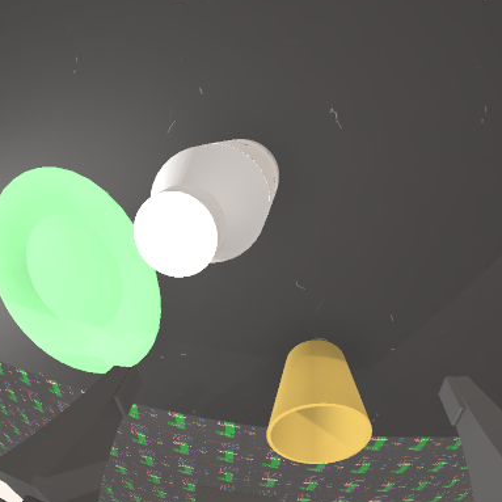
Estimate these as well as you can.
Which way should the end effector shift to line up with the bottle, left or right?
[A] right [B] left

B

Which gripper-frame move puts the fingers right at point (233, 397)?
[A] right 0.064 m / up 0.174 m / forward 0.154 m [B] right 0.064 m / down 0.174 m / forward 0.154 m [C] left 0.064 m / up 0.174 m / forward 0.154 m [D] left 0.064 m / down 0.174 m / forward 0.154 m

D

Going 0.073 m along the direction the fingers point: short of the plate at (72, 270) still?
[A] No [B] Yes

B

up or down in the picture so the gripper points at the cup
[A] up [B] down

B

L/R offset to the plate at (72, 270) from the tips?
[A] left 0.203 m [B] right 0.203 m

A

